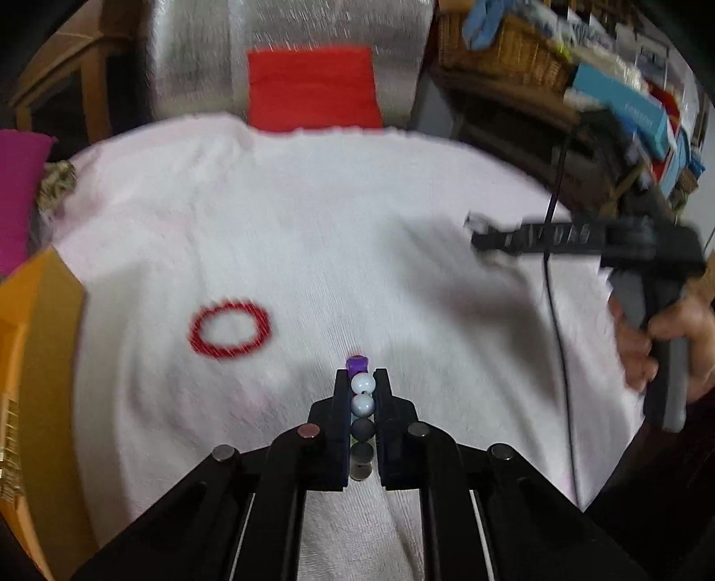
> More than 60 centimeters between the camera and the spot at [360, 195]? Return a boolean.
False
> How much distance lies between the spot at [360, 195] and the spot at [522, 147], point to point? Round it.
Going straight from the spot at [360, 195] to the spot at [522, 147] covers 89 centimeters.
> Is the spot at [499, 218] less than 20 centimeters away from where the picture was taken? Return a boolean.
False
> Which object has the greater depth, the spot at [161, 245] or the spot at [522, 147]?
Between the spot at [161, 245] and the spot at [522, 147], the more distant from the lens is the spot at [522, 147].
